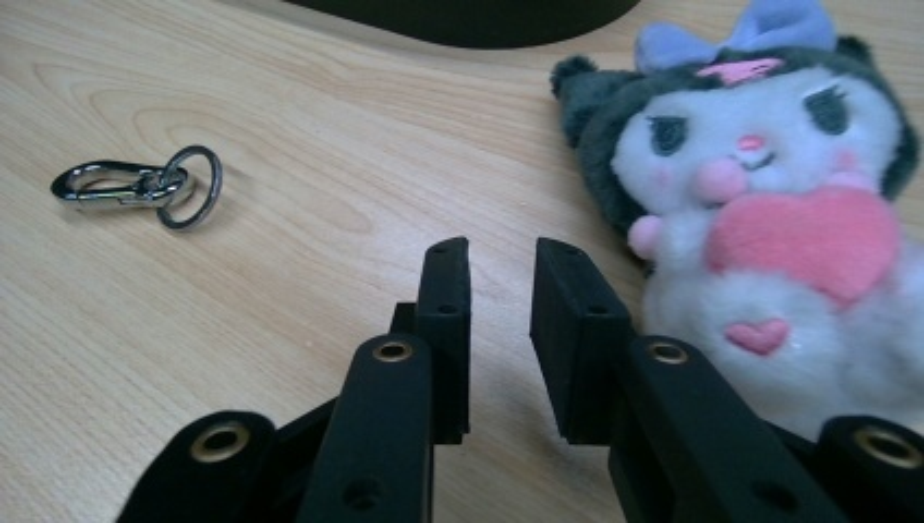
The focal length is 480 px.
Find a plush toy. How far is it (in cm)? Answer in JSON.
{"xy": [763, 219], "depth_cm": 8.5}
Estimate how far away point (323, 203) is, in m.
0.160
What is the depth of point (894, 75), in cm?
17.4
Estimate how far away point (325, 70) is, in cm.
20.1
